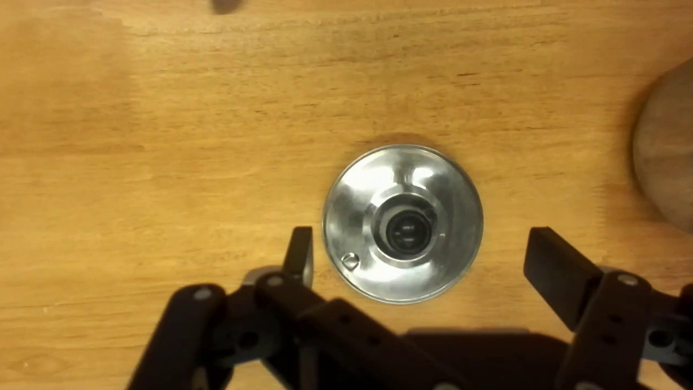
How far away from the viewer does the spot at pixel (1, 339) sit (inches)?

9.5 inches

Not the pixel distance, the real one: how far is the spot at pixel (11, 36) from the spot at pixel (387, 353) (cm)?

27.6 centimetres

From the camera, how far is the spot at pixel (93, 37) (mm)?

230 millimetres

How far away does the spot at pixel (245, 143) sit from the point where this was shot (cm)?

23.7 centimetres

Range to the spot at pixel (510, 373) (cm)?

8.3 centimetres

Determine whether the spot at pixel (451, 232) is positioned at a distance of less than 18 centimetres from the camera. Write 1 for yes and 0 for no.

0

